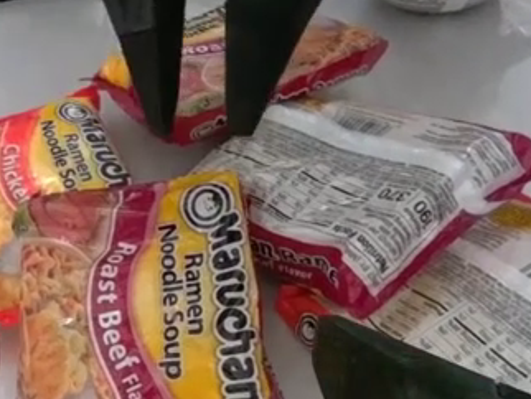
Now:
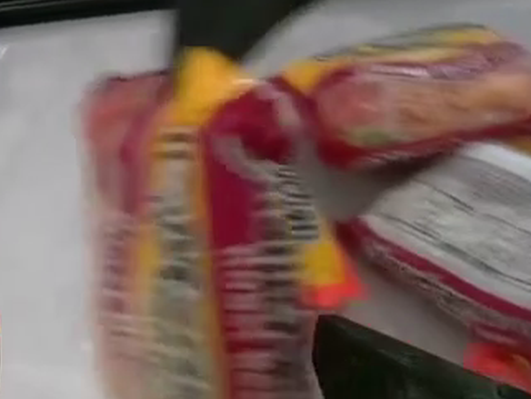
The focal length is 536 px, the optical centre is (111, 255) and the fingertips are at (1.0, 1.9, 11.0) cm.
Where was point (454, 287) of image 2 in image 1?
[258, 236]
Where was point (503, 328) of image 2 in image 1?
[298, 266]
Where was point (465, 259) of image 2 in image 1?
[265, 209]
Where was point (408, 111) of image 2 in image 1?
[220, 80]
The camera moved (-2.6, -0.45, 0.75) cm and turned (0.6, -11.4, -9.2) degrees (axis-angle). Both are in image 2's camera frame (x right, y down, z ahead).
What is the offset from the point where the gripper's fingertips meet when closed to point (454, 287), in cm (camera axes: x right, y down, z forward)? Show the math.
Match in image 1: (258, 236)
Lens distortion: small
With the camera's turn undone = (258, 236) rotated by (-0.6, 11.4, 9.2) degrees = (381, 275)
Parallax in x = 381 - 454 = -73 px
Pixels from centre = 381 - 111 = 270 px
Depth = (focal length * move right - pixels from centre * move ahead) / parallax = (536 * (-2.6) - 270 * 0.75) / (-73) = (-1393.6 - 202.5) / (-73) = -1596.1 / (-73) = 21.9 cm
Right of the camera ~ 14.2 cm
Down from the camera ~ 1.3 cm
From the fingertips = (right, down, depth) - fingertips = (14.2, 1.3, 21.9) - (1.0, 1.9, 11.0) = (13.2, -0.6, 10.9) cm
Would closing now pinch that exact spot? no
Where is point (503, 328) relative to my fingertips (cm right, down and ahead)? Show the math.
Match in image 1: (298, 266)
Lens distortion: small
With the camera's turn undone = (298, 266) rotated by (-0.6, 11.4, 9.2) degrees = (423, 315)
Parallax in x = 423 - 503 = -80 px
Pixels from centre = 423 - 111 = 312 px
Depth = (focal length * move right - pixels from centre * move ahead) / parallax = (536 * (-2.6) - 312 * 0.75) / (-80) = (-1393.6 - 234) / (-80) = -1627.6 / (-80) = 20.3 cm
Right of the camera ~ 15.1 cm
Down from the camera ~ 2.8 cm
From the fingertips = (right, down, depth) - fingertips = (15.1, 2.8, 20.3) - (1.0, 1.9, 11.0) = (14.1, 0.9, 9.3) cm
Would closing now pinch that exact spot? no
